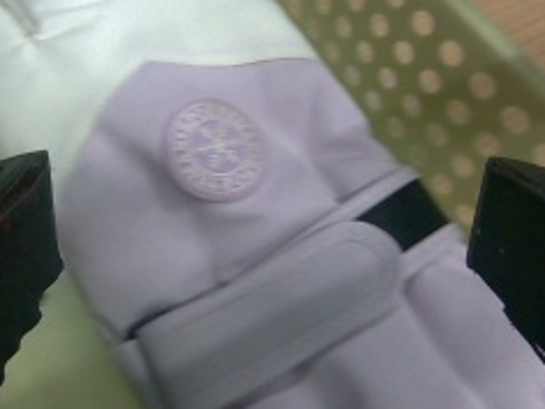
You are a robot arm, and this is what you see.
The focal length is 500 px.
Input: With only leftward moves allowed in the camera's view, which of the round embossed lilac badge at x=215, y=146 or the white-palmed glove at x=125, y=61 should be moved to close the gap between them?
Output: The round embossed lilac badge.
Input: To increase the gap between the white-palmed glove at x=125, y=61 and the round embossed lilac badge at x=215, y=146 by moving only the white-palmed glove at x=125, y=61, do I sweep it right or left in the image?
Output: Left.
